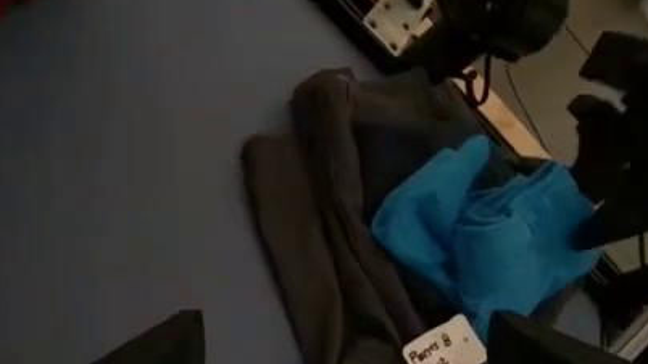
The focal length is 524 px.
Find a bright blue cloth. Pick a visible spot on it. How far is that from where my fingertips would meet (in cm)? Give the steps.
Where the fingertips would meet: pixel (360, 339), depth ≈ 11.0 cm
Bright blue cloth: pixel (486, 233), depth ≈ 34.3 cm
Ahead = object depth - fingertip depth = 34.3 - 11.0 = 23.3 cm
Right of the fingertips ≈ 10.4 cm
Down from the fingertips ≈ -2.8 cm
Distance = √(ahead² + right² + down²) = √(23.3² + 10.4² + (-2.8)²) = 25.7 cm
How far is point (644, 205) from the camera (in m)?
0.34
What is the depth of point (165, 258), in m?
0.31
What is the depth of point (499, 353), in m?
0.10
